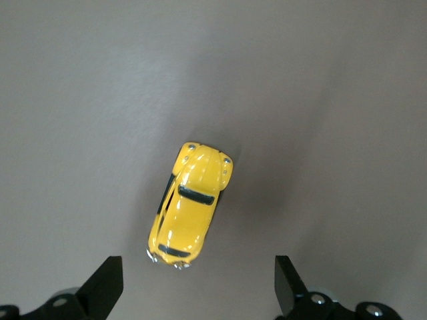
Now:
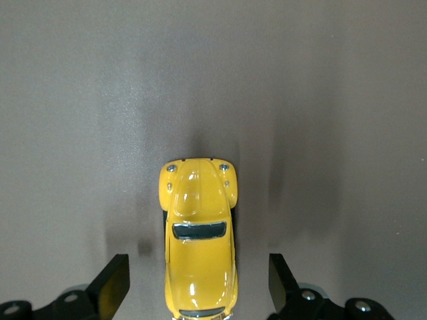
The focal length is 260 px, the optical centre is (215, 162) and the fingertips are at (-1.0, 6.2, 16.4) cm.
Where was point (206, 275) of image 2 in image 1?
[186, 226]
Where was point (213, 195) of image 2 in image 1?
[212, 176]
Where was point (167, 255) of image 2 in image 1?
[166, 203]
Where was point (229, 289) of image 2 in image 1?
[196, 246]
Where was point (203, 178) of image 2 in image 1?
[211, 162]
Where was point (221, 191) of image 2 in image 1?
[219, 176]
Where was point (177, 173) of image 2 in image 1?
[194, 152]
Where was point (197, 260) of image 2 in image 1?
[185, 214]
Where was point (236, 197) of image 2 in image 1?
[226, 183]
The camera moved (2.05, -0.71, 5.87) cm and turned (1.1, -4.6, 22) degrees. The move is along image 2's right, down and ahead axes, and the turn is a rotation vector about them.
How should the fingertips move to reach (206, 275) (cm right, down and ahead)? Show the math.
In image 1: (186, 226)
Lens distortion: small
Corrected for the turn = (186, 226) rotated by (-1.1, 4.6, -22) degrees = (233, 233)
Parallax in y = 233 − 275 = -42 px
Pixels from centre = 233 − 162 = 71 px
Depth = (focal length × move down − pixels from centre × move ahead) / parallax = (260 × (-0.71) − 71 × 5.87) / (-42) = (-184.6 − 416.77) / (-42) = -601.37 / (-42) = 14.3 cm
Right of the camera = (x − centre x) × depth / focal length = (206 − 215) × 14.3 / 260 = -0.5 cm
Down from the camera = (y − centre y) × depth / focal length = (275 − 162) × 14.3 / 260 = 6.2 cm
From the fingertips = (right, down, depth) − fingertips = (-0.5, 6.2, 14.3) − (-1.0, 6.2, 16.4) = (0.5, 0.0, -2.1) cm
If I closed now, would that point be between the fingertips? yes
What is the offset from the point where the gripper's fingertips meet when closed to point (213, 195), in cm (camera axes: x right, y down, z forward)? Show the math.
In image 1: (212, 176)
Lens distortion: small
Corrected for the turn = (212, 176) rotated by (-1.1, 4.6, -22) degrees = (239, 177)
Parallax in x = 239 − 213 = 26 px
Pixels from centre = 239 − 215 = 24 px
Depth = (focal length × move right − pixels from centre × move ahead) / parallax = (260 × 2.05 − 24 × 5.87) / 26 = (533 − 140.88) / 26 = 392.12 / 26 = 15.1 cm
Right of the camera = (x − centre x) × depth / focal length = (213 − 215) × 15.1 / 260 = -0.1 cm
Down from the camera = (y − centre y) × depth / focal length = (195 − 162) × 15.1 / 260 = 1.9 cm
From the fingertips = (right, down, depth) − fingertips = (-0.1, 1.9, 15.1) − (-1.0, 6.2, 16.4) = (0.9, -4.3, -1.3) cm
If I closed now, would that point be between the fingertips? no
